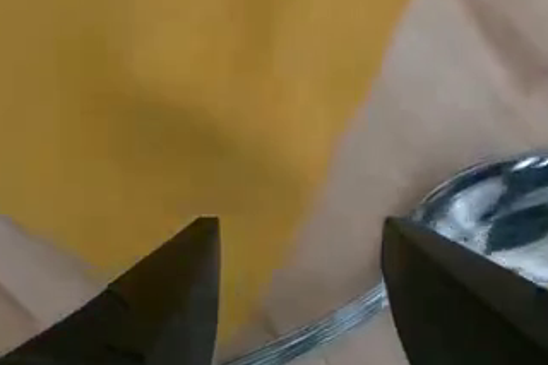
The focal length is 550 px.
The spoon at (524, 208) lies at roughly 143 millimeters from the camera.
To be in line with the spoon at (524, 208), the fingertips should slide 62 millimeters right.
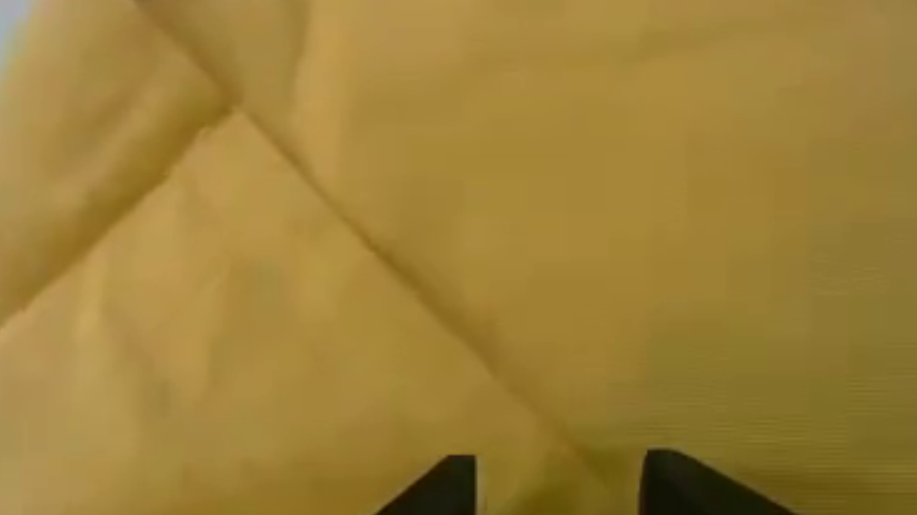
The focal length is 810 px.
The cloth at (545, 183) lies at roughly 141 millimeters from the camera.
